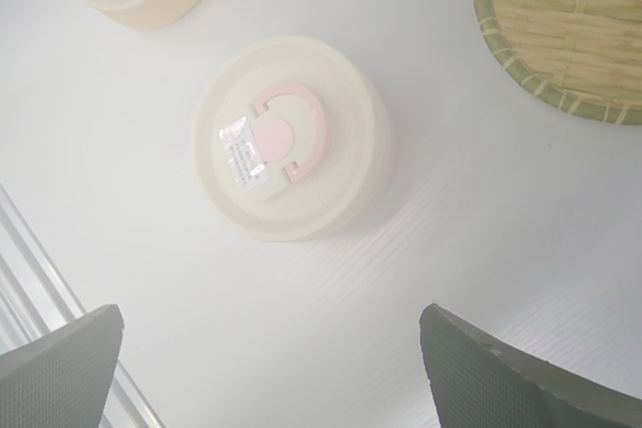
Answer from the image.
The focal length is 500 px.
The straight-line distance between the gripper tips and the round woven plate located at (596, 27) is 25.5 cm.
